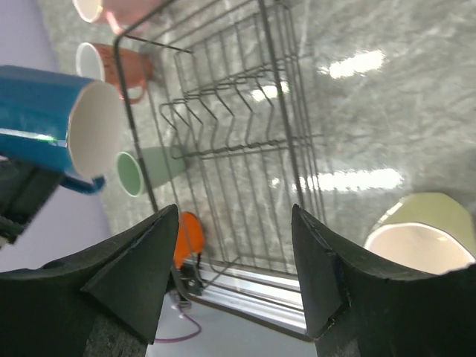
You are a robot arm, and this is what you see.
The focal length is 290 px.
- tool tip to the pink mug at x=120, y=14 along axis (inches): 14.3
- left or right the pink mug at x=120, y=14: left
